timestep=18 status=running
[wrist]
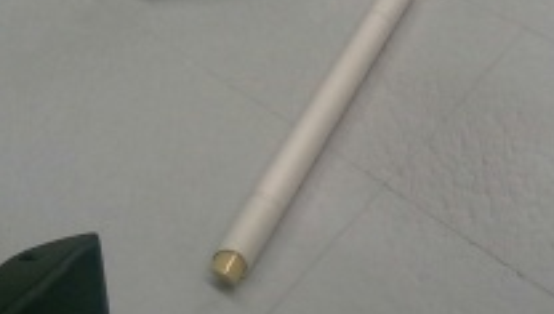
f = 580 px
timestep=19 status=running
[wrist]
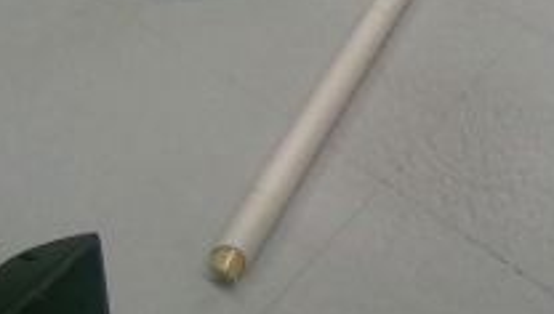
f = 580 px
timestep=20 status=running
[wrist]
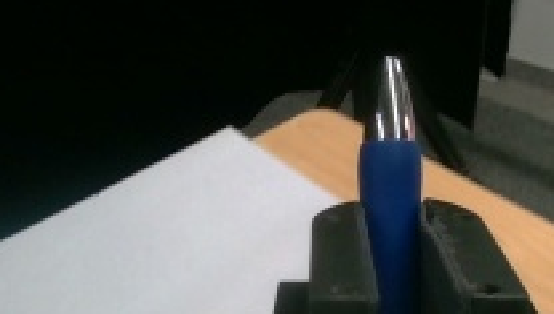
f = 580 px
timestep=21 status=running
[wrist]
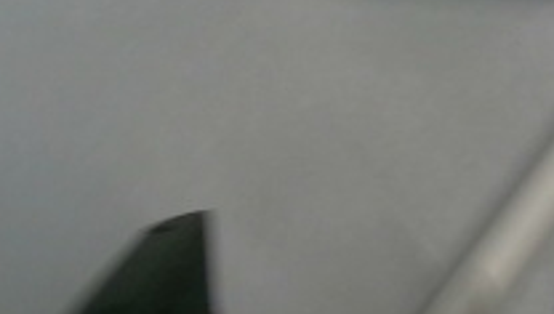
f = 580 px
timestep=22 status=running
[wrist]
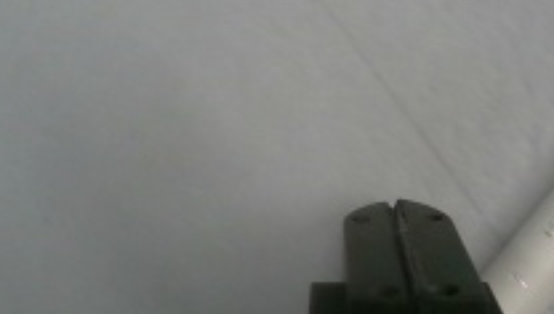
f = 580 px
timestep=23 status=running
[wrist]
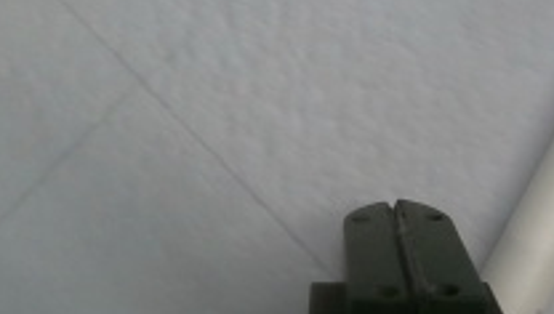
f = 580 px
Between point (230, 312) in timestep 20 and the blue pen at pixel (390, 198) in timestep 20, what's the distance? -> 0.259 m
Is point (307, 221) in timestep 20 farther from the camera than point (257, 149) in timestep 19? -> yep
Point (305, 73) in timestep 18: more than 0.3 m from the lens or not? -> nope
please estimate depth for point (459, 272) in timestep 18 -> 0.178 m
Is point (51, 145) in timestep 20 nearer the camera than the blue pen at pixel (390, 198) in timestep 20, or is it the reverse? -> the blue pen at pixel (390, 198) in timestep 20
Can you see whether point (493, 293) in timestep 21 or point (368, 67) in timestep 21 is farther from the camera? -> point (368, 67) in timestep 21
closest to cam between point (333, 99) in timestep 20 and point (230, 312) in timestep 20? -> point (230, 312) in timestep 20
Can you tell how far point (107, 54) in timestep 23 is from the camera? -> 0.132 m
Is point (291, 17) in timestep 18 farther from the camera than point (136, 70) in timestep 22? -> yep
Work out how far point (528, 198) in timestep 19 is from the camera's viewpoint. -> 0.187 m
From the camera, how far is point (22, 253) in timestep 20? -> 0.411 m
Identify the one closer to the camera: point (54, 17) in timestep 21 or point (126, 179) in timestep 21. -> point (126, 179) in timestep 21
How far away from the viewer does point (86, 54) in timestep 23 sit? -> 0.133 m
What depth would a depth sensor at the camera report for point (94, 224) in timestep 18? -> 0.215 m
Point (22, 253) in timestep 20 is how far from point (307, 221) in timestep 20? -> 0.197 m
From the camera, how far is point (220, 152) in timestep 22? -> 0.124 m
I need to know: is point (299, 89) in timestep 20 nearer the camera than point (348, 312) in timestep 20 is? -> nope
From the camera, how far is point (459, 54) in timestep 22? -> 0.118 m
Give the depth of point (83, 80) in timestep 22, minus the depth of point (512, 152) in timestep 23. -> 0.023 m
